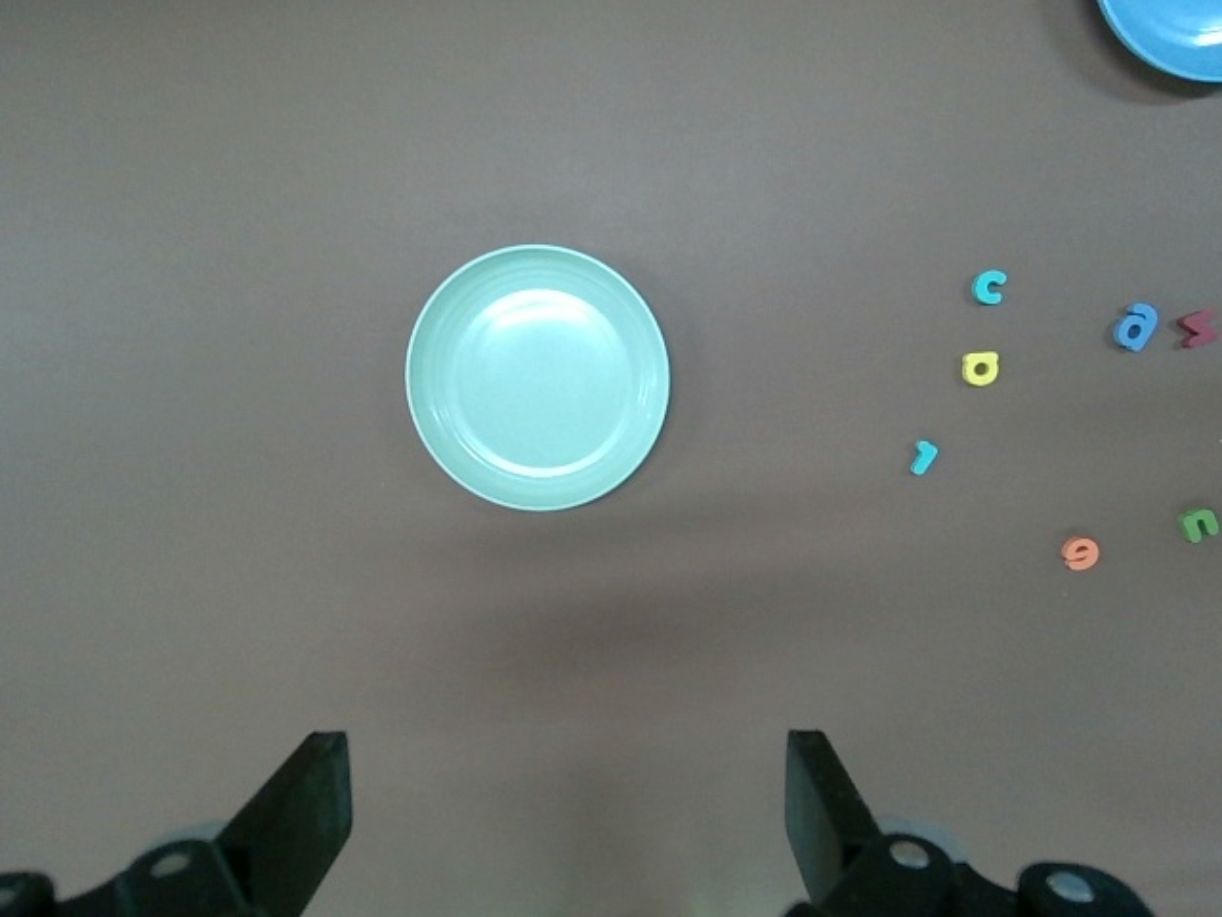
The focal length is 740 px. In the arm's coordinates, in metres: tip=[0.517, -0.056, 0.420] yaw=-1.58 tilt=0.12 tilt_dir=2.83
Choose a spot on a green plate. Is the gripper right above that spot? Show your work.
Green plate: at (537, 373)
Spot straight below the gripper: (622, 440)
Gap right in the image ≈ -0.064 m
Gap up in the image ≈ 0.051 m
Image right, in the arm's axes = (cos(yaw), sin(yaw)) = (cos(-1.58), sin(-1.58)) = (-0.009, -1.000)
Image up, in the arm's axes = (-sin(yaw), cos(yaw)) = (1.000, -0.009)
Move = gap right * image right + gap up * image up = -0.064 * (-0.009, -1.000) + 0.051 * (1.000, -0.009) = (0.052, 0.064) m
Goal = tip + move = (0.517, -0.056) + (0.052, 0.064) = (0.569, 0.008) m
Length of the move = sqrt(0.052^2 + 0.064^2) = 0.082 m
Lined up (within 0.02 m)? 0.082 >= 0.02, so no
